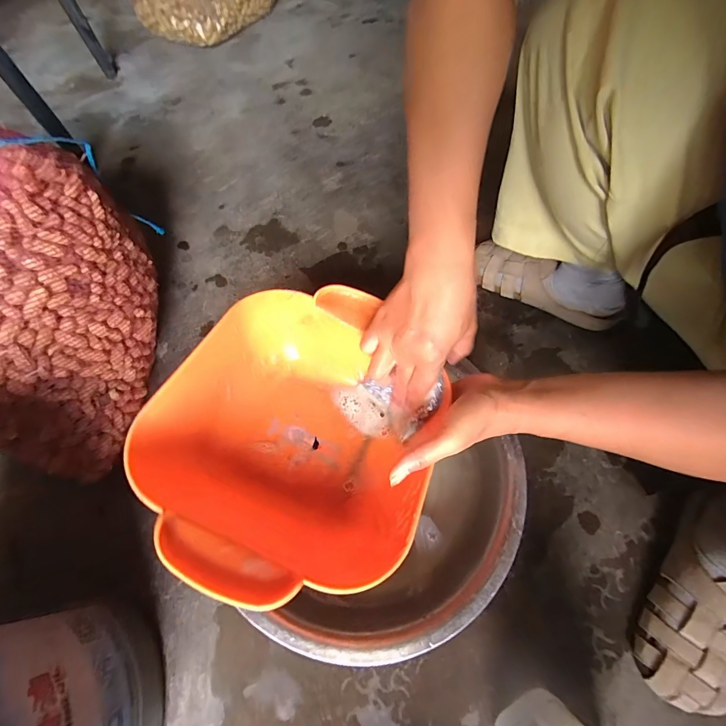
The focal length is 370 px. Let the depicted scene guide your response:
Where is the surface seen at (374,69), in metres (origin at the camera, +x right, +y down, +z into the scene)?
(0.029, -0.711, 0.889)

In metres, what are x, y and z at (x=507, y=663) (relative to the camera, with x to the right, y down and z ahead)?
(0.160, 0.335, 0.407)

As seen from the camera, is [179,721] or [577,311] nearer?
[179,721]

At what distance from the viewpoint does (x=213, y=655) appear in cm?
40.0

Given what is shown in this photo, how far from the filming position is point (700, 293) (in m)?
0.34

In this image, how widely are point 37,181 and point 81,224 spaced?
5.0 cm

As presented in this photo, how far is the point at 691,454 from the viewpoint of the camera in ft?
0.87

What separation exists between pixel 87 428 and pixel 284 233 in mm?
439

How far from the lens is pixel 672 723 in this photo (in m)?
0.38

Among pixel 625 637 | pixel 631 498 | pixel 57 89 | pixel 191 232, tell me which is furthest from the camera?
pixel 57 89

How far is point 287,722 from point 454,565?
24.0 centimetres

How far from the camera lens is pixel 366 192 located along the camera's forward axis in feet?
2.38

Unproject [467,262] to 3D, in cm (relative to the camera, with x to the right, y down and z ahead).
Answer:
(8.3, -8.0, 29.3)

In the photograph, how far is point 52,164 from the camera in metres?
0.40

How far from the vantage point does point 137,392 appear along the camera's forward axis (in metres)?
0.49

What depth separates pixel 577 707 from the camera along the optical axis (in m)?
0.39

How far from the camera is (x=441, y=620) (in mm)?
335

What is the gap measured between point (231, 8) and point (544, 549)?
51.64 inches

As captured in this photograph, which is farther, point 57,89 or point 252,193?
point 57,89

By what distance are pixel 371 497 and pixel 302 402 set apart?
0.403 feet

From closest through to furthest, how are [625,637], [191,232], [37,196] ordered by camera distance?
[37,196] → [625,637] → [191,232]

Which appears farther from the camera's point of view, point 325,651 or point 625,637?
point 625,637

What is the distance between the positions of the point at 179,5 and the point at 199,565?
4.067ft
